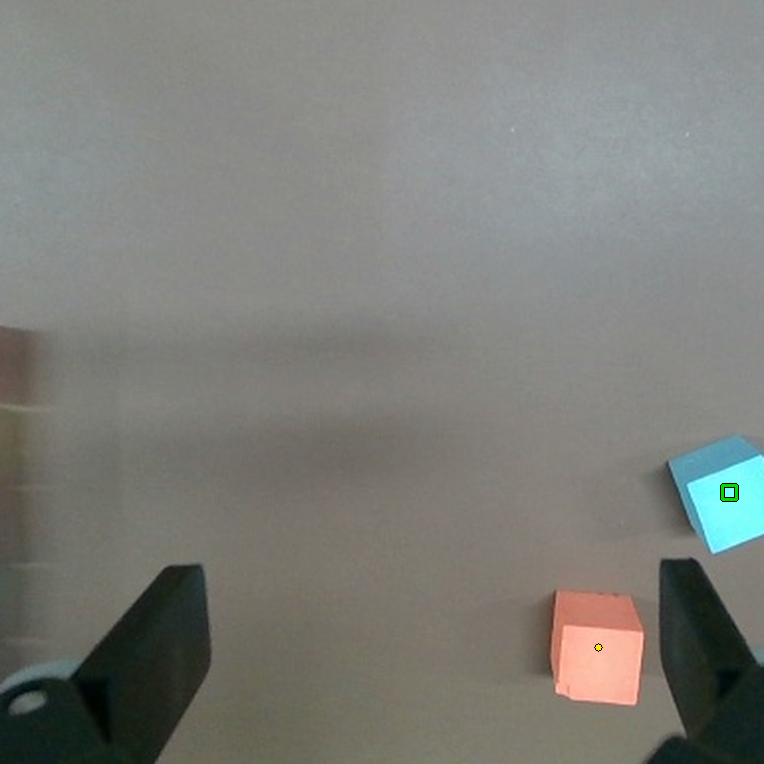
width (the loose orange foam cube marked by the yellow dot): 7.3 centimetres
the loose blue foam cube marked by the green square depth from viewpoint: 57.3 centimetres
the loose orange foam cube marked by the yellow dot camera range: 58.1 centimetres
